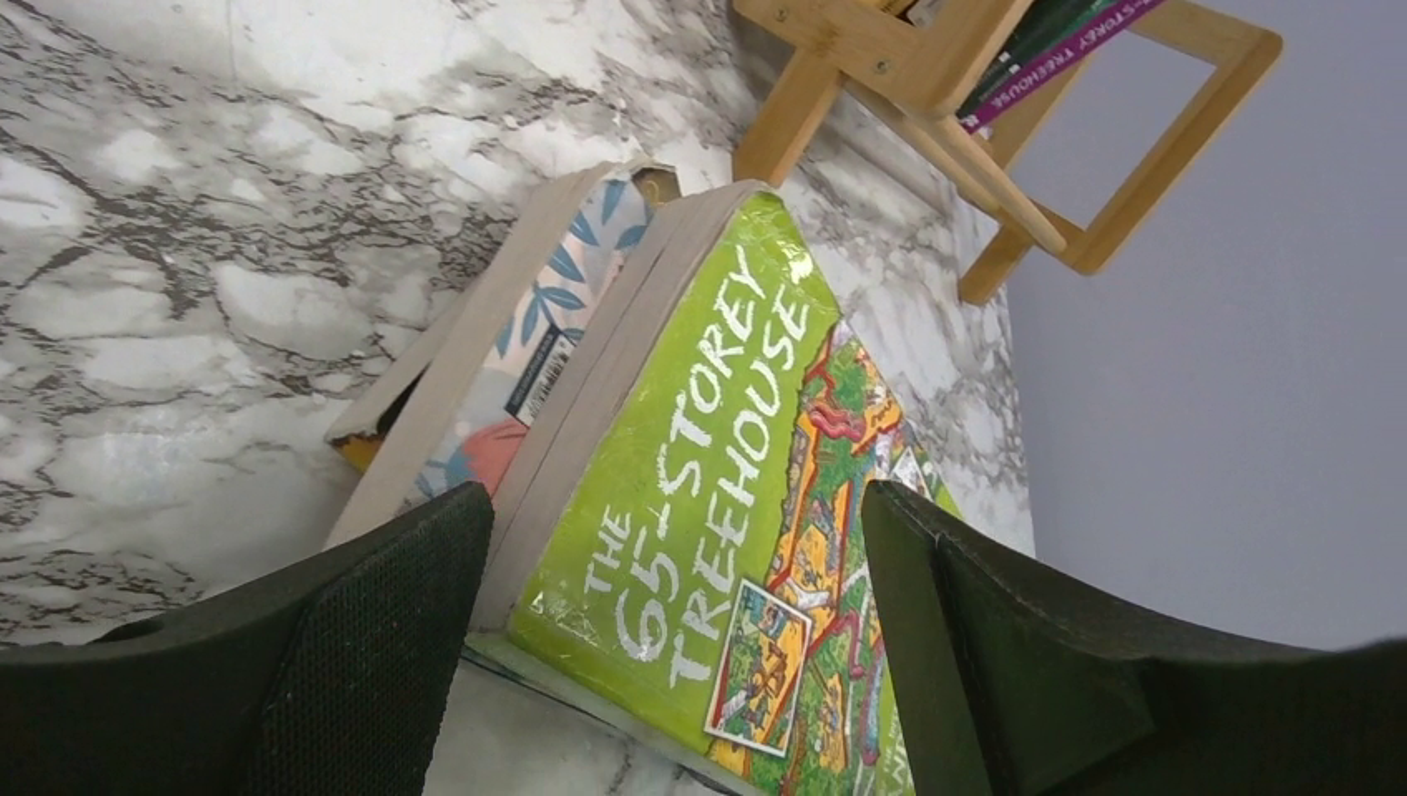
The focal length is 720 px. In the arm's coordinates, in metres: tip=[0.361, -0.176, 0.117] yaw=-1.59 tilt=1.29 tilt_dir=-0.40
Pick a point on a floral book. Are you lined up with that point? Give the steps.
Floral book: pixel (432, 430)
Spot straight below the gripper: (625, 500)
Error right in the image ≈ -0.029 m
Error up in the image ≈ 0.015 m
Image right, in the arm's axes = (cos(yaw), sin(yaw)) = (cos(-1.59), sin(-1.59)) = (-0.019, -1.000)
Image up, in the arm's axes = (-sin(yaw), cos(yaw)) = (1.000, -0.019)
Move = error right · image right + error up · image up = -0.029 · (-0.019, -1.000) + 0.015 · (1.000, -0.019) = (0.016, 0.029) m
New position = tip + move = (0.361, -0.176) + (0.016, 0.029) = (0.377, -0.147) m
Distance to move = √(0.016² + 0.029²) = 0.033 m
Lined up (within 0.02 m)? 0.033 ≥ 0.02, so no
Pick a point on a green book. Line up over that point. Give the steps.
Green book: pixel (676, 606)
Spot straight below the gripper: (625, 500)
Error right in the image ≈ 0.017 m
Error up in the image ≈ -0.023 m
Image right, in the arm's axes = (cos(yaw), sin(yaw)) = (cos(-1.59), sin(-1.59)) = (-0.019, -1.000)
Image up, in the arm's axes = (-sin(yaw), cos(yaw)) = (1.000, -0.019)
Move = error right · image right + error up · image up = 0.017 · (-0.019, -1.000) + (-0.023) · (1.000, -0.019) = (-0.023, -0.017) m
New position = tip + move = (0.361, -0.176) + (-0.023, -0.017) = (0.338, -0.193) m
Distance to move = √((-0.023)² + (-0.017)²) = 0.029 m
Already lined up (within 0.02 m)? 0.029 ≥ 0.02, so no
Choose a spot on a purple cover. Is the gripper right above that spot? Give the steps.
Purple cover: pixel (1097, 37)
Spot straight below the gripper: (625, 500)
Error right in the image ≈ 0.279 m
Error up in the image ≈ 0.268 m
Image right, in the arm's axes = (cos(yaw), sin(yaw)) = (cos(-1.59), sin(-1.59)) = (-0.019, -1.000)
Image up, in the arm's axes = (-sin(yaw), cos(yaw)) = (1.000, -0.019)
Move = error right · image right + error up · image up = 0.279 · (-0.019, -1.000) + 0.268 · (1.000, -0.019) = (0.263, -0.284) m
New position = tip + move = (0.361, -0.176) + (0.263, -0.284) = (0.624, -0.460) m
Distance to move = √(0.263² + (-0.284)²) = 0.387 m
Lined up (within 0.02 m)? 0.387 ≥ 0.02, so no
